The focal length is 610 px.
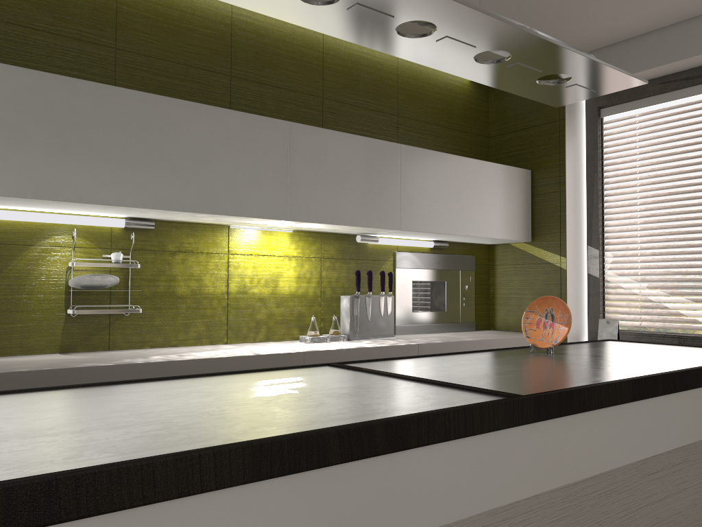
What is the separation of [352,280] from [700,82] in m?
2.04

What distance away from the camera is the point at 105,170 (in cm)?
215

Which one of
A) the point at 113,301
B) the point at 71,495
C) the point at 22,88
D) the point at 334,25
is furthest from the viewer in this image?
the point at 113,301

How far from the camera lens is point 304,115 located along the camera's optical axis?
307cm

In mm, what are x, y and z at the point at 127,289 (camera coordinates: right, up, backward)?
(-923, -109, -2514)

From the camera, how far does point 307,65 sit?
309 cm

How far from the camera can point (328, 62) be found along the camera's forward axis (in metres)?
3.18

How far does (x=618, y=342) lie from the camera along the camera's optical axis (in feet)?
8.23

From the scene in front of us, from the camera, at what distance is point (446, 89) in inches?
146

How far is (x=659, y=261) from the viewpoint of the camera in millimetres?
3246

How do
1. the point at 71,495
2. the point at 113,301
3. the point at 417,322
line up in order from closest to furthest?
1. the point at 71,495
2. the point at 113,301
3. the point at 417,322

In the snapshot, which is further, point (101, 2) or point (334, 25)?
point (101, 2)

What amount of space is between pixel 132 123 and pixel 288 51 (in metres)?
1.09

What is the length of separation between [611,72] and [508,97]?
82.8 inches

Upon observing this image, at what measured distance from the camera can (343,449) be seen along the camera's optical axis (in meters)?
0.91

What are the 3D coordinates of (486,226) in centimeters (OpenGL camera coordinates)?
(76, 21, -340)

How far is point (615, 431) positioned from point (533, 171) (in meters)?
2.51

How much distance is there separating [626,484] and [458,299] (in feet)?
6.45

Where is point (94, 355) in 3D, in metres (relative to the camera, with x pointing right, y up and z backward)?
(-0.96, -0.35, -2.29)

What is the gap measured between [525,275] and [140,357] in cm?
235

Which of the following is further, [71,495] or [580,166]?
[580,166]

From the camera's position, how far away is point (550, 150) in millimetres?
3576

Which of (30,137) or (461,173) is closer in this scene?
(30,137)
